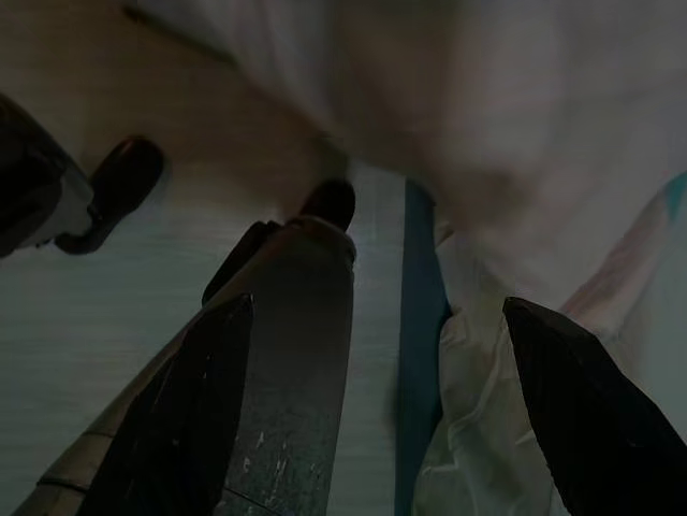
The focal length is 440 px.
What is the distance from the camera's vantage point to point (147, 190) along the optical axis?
1.973ft

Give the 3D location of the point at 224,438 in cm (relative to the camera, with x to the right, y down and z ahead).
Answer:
(-2.4, 3.7, 8.8)

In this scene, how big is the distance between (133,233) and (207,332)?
1.951 ft

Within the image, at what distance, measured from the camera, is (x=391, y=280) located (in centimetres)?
61.4

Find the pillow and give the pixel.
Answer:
[515,96]

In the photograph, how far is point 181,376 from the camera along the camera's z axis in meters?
0.078

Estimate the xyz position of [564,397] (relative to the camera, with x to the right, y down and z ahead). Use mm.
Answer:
(44, 28, 85)

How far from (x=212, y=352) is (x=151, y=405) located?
0.014m

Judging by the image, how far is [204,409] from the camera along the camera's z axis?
7.7 centimetres

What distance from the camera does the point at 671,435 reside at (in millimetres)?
68

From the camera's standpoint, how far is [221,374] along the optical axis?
0.087m

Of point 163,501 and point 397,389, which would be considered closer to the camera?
point 163,501

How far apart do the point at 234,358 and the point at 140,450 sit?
33mm

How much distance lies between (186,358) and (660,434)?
0.268 feet

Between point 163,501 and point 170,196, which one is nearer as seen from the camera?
point 163,501

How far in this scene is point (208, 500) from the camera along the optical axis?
0.078 m

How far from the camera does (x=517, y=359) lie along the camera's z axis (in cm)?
10.8
